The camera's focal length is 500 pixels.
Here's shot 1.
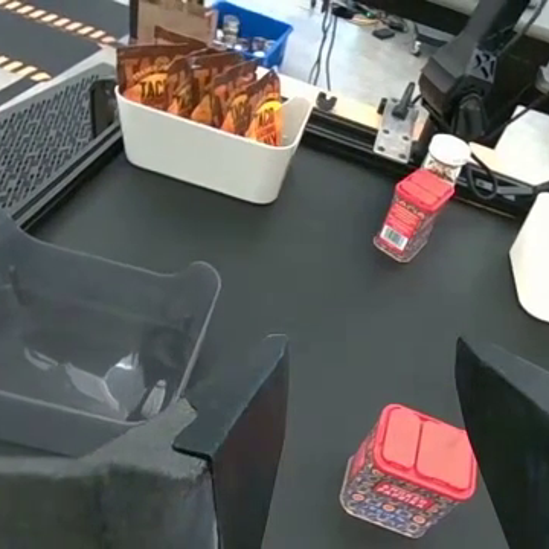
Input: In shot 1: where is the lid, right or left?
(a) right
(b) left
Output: a
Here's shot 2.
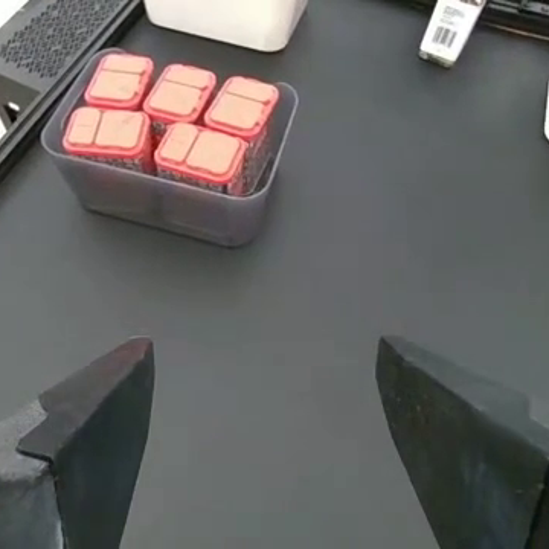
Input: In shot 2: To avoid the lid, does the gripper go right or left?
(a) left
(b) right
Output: b
